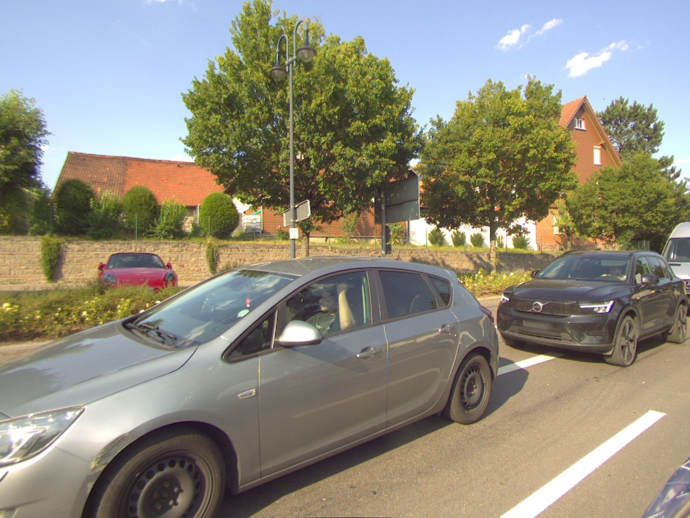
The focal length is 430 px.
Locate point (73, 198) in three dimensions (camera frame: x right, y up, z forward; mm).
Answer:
(-12640, 2701, 20028)

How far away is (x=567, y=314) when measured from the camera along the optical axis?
19.4 ft

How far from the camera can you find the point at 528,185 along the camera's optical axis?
1764cm

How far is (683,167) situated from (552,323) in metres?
41.3

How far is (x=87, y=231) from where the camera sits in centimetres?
2033

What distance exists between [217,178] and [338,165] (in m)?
4.32

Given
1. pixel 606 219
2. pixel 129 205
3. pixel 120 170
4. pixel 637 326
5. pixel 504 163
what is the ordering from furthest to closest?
pixel 120 170 > pixel 606 219 > pixel 129 205 > pixel 504 163 > pixel 637 326

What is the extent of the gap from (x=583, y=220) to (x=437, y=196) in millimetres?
11758

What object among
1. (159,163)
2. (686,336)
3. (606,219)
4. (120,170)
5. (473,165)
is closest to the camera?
(686,336)

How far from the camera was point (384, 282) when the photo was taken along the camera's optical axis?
342cm

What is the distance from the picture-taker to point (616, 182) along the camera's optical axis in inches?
890

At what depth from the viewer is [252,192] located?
44.8 ft

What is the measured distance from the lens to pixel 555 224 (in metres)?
33.2

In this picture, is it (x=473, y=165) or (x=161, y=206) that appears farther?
(x=161, y=206)

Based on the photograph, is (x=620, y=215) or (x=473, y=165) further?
(x=620, y=215)

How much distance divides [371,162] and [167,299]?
349 inches

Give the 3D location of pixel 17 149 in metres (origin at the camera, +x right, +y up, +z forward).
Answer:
(-14.26, 4.59, 18.75)

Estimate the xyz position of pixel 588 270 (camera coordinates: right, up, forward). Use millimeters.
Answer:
(4602, -210, 8036)

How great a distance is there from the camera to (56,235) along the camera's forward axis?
2008cm

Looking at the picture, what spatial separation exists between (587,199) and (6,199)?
97.0 feet

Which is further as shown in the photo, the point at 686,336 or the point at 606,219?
the point at 606,219

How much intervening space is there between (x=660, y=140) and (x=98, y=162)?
51.0 metres

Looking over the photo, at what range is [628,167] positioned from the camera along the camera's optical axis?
74.9 feet
